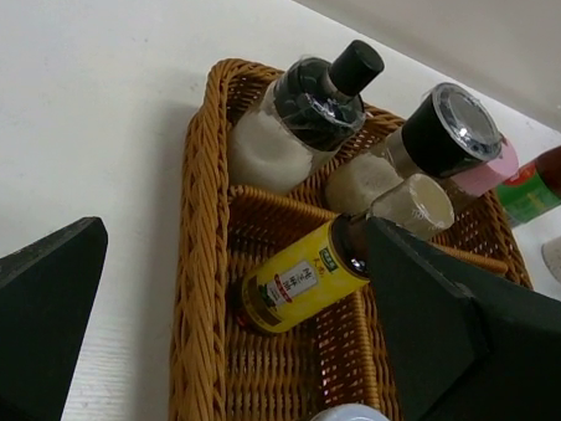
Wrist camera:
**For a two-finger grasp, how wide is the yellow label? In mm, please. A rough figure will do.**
39

